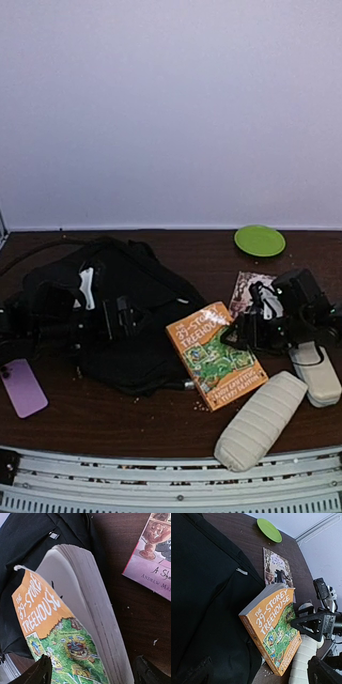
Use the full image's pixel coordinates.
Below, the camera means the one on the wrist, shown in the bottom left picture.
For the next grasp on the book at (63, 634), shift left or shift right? Left
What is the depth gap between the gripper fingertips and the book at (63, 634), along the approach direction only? 0.6 inches
